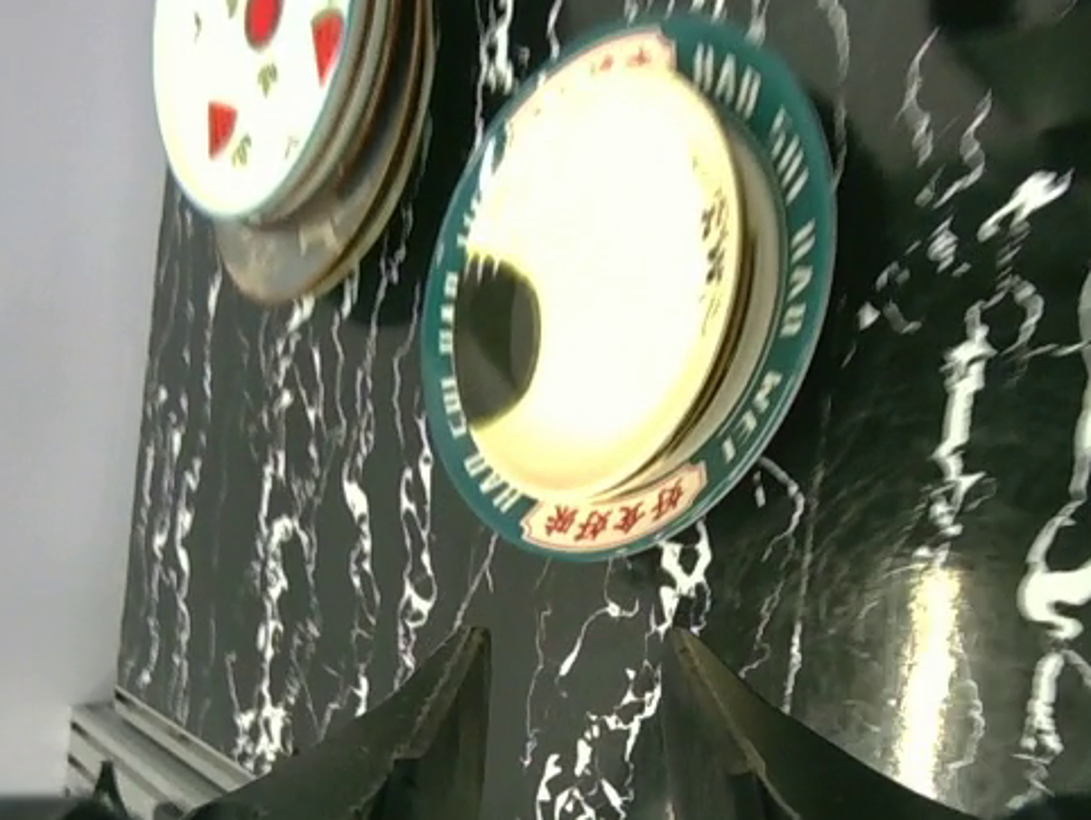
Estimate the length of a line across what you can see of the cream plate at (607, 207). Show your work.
Actual span ~ 14.6 cm
Opposite edges: (571, 496), (628, 69)
Apparent span = sqrt((628 - 571)**2 + (496 - 69)**2) = 431 px
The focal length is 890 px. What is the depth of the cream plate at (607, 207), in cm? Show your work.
Distance = focal length * actual span / apparent span = 890 * 14.6 / 431 = 30.1 cm
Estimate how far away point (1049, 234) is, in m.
0.241
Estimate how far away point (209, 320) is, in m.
0.611
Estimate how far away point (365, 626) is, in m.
0.460
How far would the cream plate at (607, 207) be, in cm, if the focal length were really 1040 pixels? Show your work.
Distance = focal length * actual span / apparent span = 1040 * 14.6 / 431 = 35.2 cm
